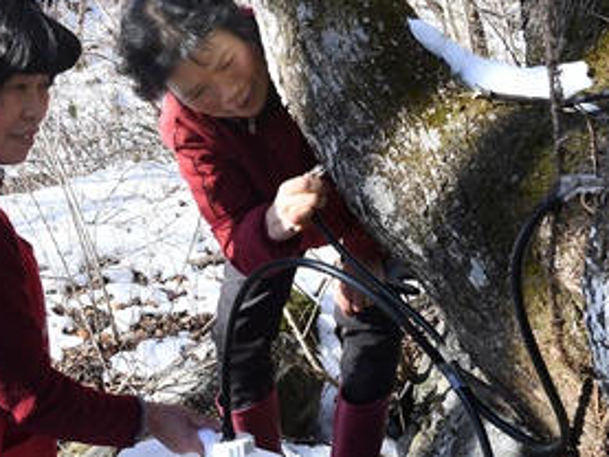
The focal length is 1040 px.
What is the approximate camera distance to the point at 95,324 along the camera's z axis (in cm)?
448

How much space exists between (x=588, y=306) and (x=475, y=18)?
3.97 m

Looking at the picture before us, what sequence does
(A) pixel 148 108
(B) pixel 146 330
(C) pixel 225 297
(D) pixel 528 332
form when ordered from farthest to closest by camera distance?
(A) pixel 148 108 > (B) pixel 146 330 > (C) pixel 225 297 > (D) pixel 528 332

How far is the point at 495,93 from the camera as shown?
2.21m

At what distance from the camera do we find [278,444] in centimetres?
327

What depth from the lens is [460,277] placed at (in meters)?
2.26

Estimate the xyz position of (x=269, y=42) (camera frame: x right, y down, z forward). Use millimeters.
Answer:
(-79, -420, 2388)

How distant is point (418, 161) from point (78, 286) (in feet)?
9.68

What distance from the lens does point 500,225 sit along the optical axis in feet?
7.11

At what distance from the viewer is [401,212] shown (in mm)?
2268

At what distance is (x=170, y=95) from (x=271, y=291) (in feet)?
2.10

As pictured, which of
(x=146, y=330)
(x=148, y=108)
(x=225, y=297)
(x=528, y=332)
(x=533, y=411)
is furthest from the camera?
(x=148, y=108)

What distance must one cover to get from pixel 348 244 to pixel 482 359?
1.90 ft

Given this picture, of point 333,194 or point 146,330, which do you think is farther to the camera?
point 146,330

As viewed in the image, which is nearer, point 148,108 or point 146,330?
point 146,330

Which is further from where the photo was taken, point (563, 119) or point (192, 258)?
point (192, 258)

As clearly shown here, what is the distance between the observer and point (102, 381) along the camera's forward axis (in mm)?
4197

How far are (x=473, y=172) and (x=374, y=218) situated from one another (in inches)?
10.6

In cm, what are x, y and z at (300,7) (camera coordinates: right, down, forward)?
(-1, -48, 232)

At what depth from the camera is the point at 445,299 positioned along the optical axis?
7.70 feet

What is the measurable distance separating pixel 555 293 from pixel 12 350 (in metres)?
1.06

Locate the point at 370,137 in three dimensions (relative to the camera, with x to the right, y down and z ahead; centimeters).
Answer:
(14, -20, 227)

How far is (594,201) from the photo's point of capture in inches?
76.2
